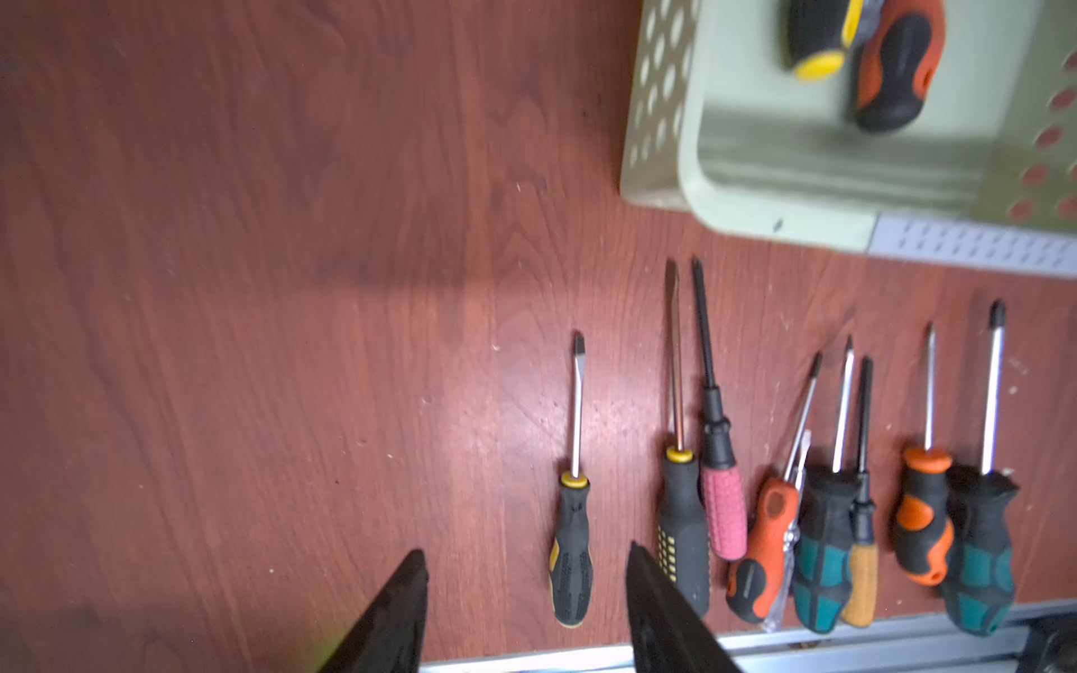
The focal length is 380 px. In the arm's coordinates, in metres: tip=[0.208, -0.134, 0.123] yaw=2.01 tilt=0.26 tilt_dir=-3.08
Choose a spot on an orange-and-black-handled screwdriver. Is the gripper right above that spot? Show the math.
Orange-and-black-handled screwdriver: at (903, 50)
Going straight down, the gripper lands at: (512, 389)
Offset right in the image ~ 0.168 m
Offset up in the image ~ 0.148 m
Image right, in the arm's axes = (cos(yaw), sin(yaw)) = (cos(2.01), sin(2.01)) = (-0.425, 0.905)
Image up, in the arm's axes = (-sin(yaw), cos(yaw)) = (-0.905, -0.425)
Move = offset right * image right + offset up * image up = 0.168 * (-0.425, 0.905) + 0.148 * (-0.905, -0.425) = (-0.205, 0.089) m
New position = tip + move = (0.208, -0.134) + (-0.205, 0.089) = (0.003, -0.045) m
Distance to move = sqrt((-0.205)**2 + 0.089**2) = 0.223 m
Lined up (within 0.02 m)? 0.223 >= 0.02, so no
